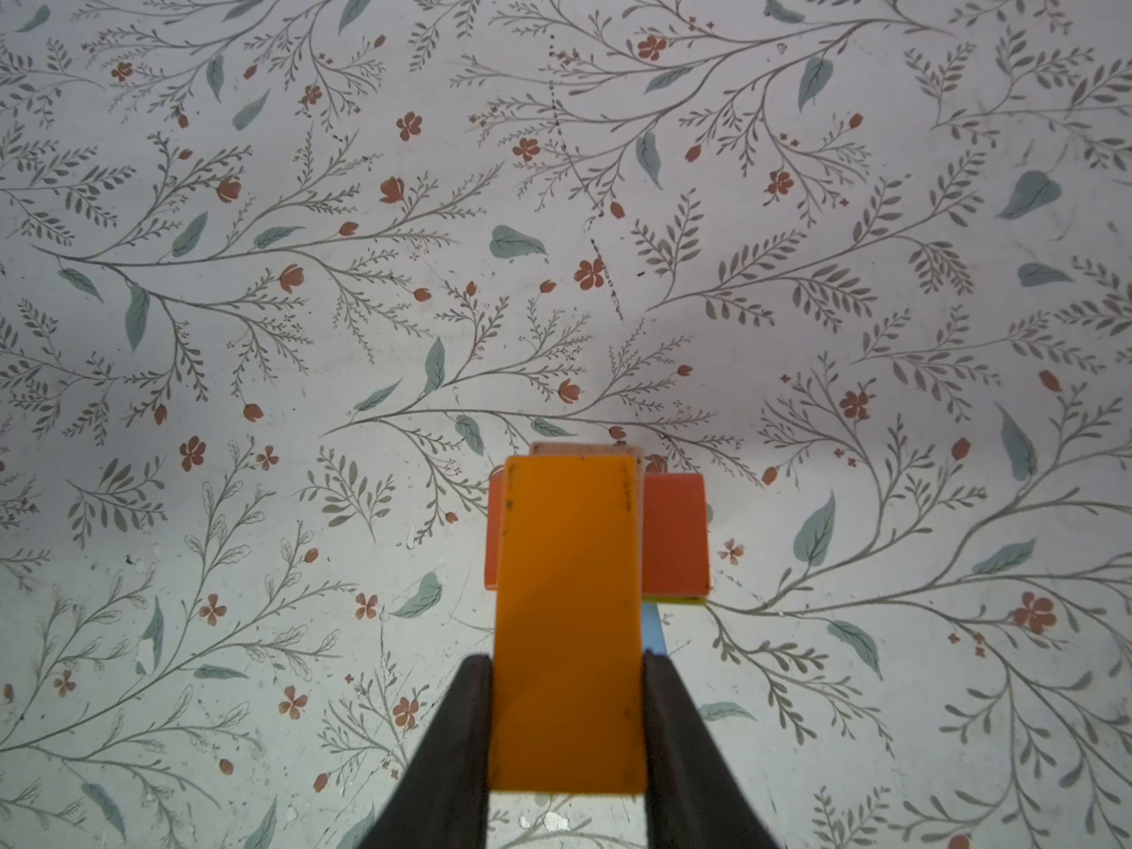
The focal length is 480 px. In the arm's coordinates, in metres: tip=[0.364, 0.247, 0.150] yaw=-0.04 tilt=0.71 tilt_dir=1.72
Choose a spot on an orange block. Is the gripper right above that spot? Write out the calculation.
Orange block: pixel (565, 644)
Spot straight below the gripper: (562, 684)
Gap right in the image ≈ 0.002 m
Gap up in the image ≈ 0.009 m
Image right, in the arm's axes = (cos(yaw), sin(yaw)) = (cos(-0.04), sin(-0.04)) = (0.999, -0.040)
Image up, in the arm's axes = (-sin(yaw), cos(yaw)) = (0.040, 0.999)
Move = gap right * image right + gap up * image up = 0.002 * (0.999, -0.040) + 0.009 * (0.040, 0.999) = (0.002, 0.009) m
New position = tip + move = (0.364, 0.247) + (0.002, 0.009) = (0.366, 0.256) m
Length of the move = sqrt(0.002^2 + 0.009^2) = 0.009 m
Lined up (within 0.02 m)? 0.009 < 0.02, so yes
